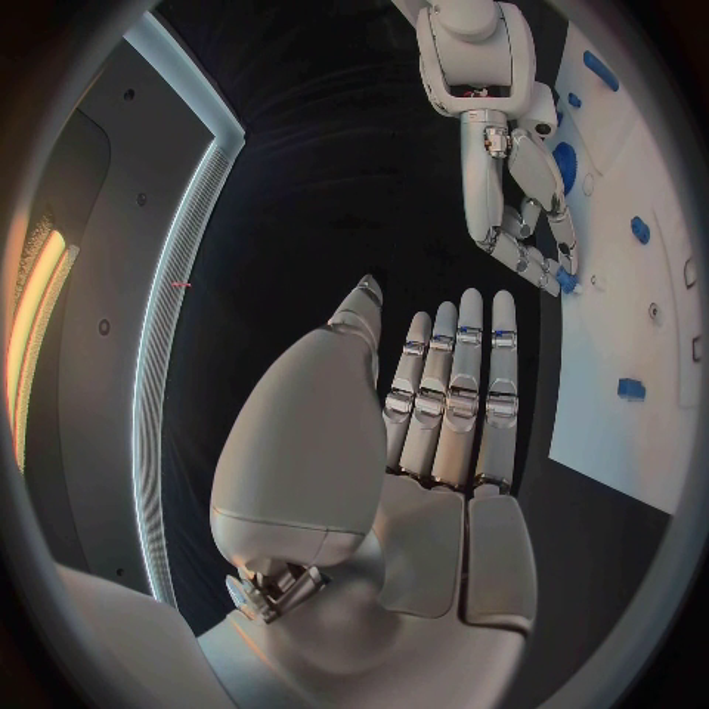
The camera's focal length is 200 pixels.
At what distance from the camera does the point at (417, 287) appear?
(A) 9.3 inches (B) 14.7 inches (C) 23.2 inches
C

depth of the point at (377, 141)
(A) 27.8 inches (B) 53.0 inches
A

For this photo, is the point at (338, 245) or the point at (242, 228) closer to the camera?
(A) the point at (338, 245) (B) the point at (242, 228)
A

Camera-wise, the point at (485, 276) or the point at (268, 343), which is closer?
(A) the point at (268, 343) (B) the point at (485, 276)
B

